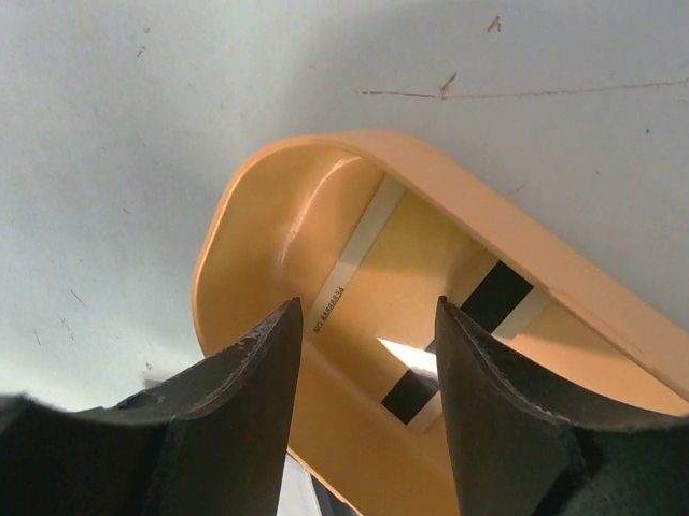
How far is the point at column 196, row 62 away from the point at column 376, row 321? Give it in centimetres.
11.8
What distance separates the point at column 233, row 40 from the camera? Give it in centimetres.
16.7
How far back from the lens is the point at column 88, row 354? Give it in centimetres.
28.3
